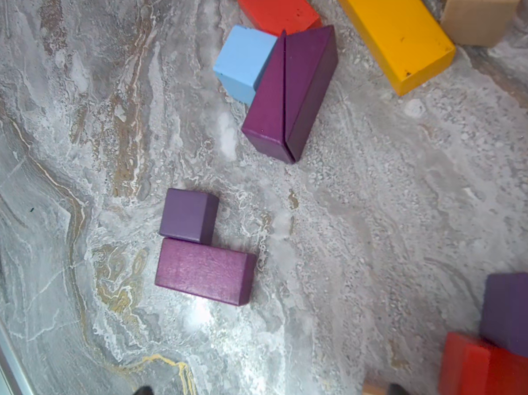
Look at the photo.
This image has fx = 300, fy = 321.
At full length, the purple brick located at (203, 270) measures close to 61 millimeters.
